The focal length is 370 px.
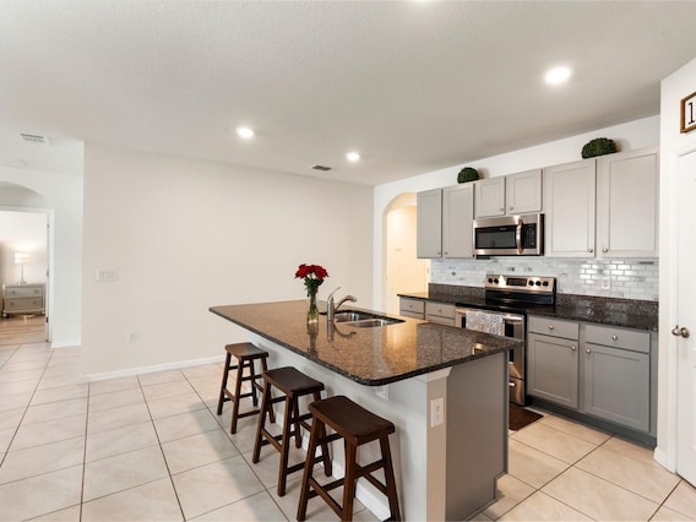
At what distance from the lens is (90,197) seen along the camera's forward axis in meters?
3.90

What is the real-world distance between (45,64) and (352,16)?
196 centimetres

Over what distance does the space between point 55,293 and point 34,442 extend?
3.48m

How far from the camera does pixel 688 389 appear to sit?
2199 millimetres

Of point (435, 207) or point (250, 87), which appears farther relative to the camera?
point (435, 207)

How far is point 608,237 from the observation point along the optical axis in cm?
306

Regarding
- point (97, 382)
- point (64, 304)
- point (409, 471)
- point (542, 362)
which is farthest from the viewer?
point (64, 304)

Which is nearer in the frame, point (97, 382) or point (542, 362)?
point (542, 362)

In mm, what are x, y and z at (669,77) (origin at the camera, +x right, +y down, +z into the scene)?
(2084, -1187, 2366)

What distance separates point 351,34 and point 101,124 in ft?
8.54

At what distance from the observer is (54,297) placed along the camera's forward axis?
537 centimetres

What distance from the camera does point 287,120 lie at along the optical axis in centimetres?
319

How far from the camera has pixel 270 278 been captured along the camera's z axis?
5071mm

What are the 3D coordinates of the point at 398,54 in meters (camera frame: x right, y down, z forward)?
(0.30, -1.22, 2.16)

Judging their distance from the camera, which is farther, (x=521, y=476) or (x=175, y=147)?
(x=175, y=147)

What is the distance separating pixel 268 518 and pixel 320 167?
12.7ft

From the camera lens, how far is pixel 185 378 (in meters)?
4.09

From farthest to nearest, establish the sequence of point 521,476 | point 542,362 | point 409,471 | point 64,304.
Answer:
point 64,304, point 542,362, point 521,476, point 409,471

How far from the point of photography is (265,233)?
16.5 ft

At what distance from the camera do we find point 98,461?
2.44 metres

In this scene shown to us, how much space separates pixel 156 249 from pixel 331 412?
3379 mm

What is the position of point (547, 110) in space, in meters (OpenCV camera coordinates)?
(1.60, -1.21, 2.94)

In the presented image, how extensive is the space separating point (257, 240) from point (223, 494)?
3331mm
